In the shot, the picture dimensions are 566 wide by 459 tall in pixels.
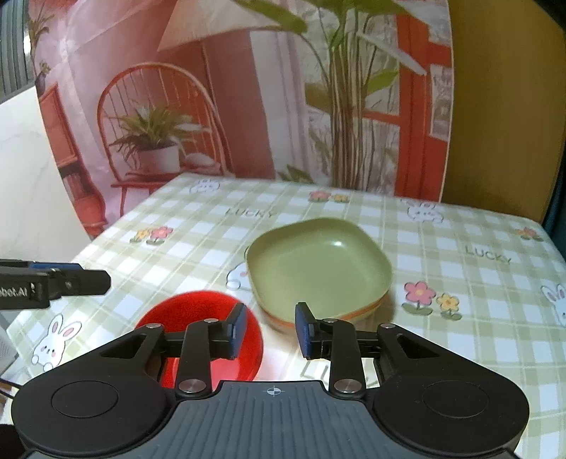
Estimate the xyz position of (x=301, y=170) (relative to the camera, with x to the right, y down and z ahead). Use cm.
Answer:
(7.4, -18.0, 60.7)

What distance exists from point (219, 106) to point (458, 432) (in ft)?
2.11

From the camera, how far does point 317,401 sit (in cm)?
5.2

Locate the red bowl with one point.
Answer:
[198,318]

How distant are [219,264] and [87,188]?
782mm

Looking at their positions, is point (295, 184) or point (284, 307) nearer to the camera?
point (284, 307)

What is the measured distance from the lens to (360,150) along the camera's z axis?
51.5 cm

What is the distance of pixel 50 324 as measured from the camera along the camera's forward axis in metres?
0.28

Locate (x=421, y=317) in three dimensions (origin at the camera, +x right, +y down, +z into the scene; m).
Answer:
(0.171, 0.081, 0.258)

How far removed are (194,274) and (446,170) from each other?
20.53 inches

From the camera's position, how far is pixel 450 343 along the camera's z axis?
0.22 m

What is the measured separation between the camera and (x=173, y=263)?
37.9 cm

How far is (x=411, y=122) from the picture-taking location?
16.79 inches

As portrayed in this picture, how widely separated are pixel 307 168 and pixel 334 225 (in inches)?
11.86

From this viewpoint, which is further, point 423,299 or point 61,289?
point 423,299

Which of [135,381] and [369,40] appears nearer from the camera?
[135,381]

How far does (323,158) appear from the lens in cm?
56.3

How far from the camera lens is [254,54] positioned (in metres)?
0.43
